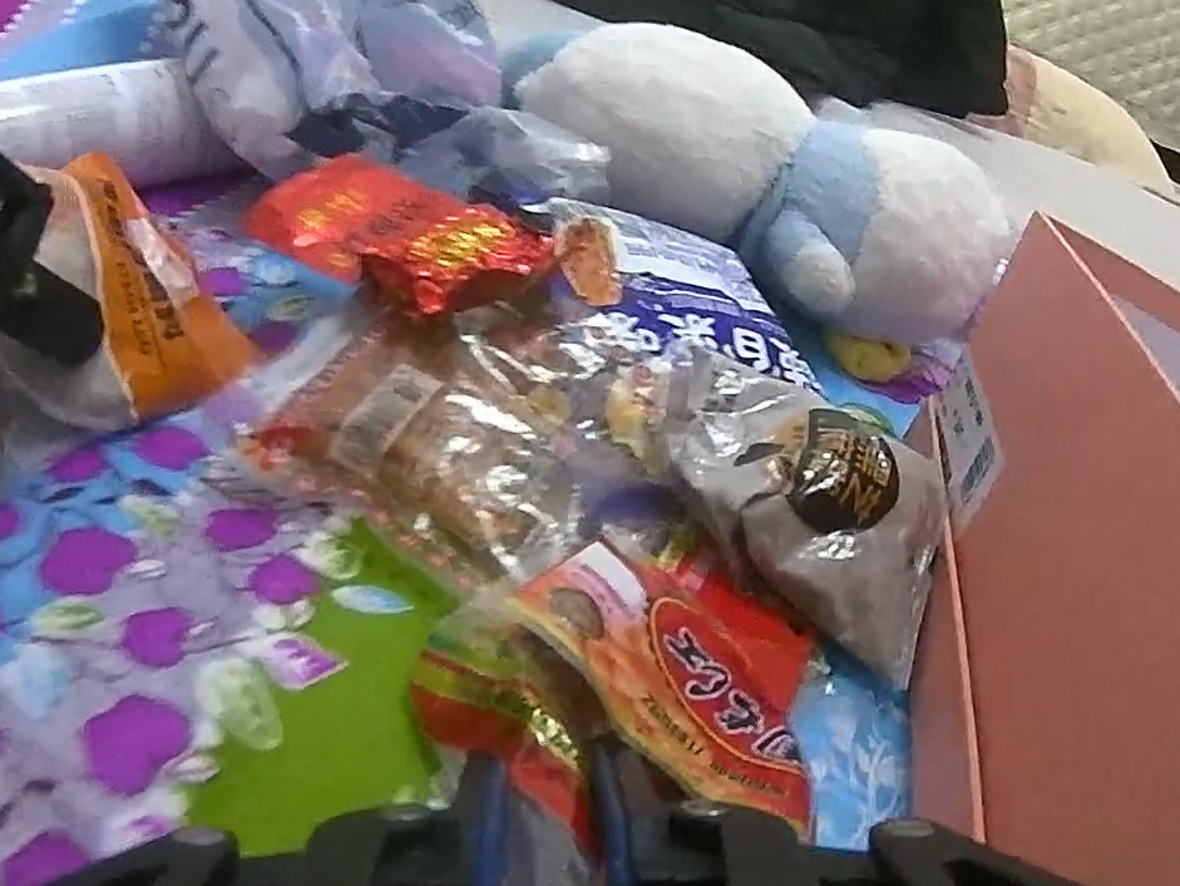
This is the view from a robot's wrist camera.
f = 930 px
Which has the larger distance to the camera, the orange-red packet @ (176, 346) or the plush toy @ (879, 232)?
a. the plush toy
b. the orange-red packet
a
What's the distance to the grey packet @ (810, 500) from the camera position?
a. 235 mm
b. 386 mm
a
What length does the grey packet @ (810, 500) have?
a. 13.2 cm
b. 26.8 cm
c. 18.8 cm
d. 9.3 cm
d
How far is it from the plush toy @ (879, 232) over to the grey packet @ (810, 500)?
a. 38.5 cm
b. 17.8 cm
b
